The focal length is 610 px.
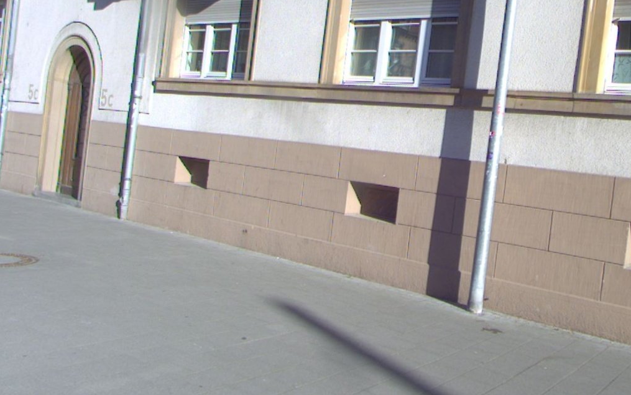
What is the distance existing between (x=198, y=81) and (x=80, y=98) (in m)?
4.16

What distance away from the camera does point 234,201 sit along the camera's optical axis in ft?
31.2

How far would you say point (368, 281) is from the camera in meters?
7.66

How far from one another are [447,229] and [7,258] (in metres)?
4.82

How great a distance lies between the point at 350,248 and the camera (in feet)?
26.1

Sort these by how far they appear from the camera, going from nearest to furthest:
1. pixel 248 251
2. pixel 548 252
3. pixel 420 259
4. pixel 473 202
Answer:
pixel 548 252 → pixel 473 202 → pixel 420 259 → pixel 248 251

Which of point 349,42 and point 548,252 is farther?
point 349,42

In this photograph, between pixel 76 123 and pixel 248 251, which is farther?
pixel 76 123

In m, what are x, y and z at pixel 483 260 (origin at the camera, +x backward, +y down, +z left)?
(-6.34, 0.65, -1.79)

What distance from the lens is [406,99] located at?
741cm

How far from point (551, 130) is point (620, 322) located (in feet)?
6.57

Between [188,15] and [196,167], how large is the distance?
2.44 metres

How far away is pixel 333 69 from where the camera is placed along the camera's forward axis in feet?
27.4

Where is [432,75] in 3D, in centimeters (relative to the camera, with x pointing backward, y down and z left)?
(-772, -150, -150)

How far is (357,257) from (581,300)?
295 centimetres

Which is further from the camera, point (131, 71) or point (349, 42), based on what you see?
point (131, 71)

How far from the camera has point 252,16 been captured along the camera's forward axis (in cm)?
946

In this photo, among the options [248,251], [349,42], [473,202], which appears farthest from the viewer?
[248,251]

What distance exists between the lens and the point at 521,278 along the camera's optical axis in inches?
250

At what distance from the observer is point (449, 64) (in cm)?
768

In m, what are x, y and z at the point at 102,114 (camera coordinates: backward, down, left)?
(-12.03, -1.45, 3.78)

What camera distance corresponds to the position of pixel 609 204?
18.8 feet

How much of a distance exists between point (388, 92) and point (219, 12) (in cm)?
388
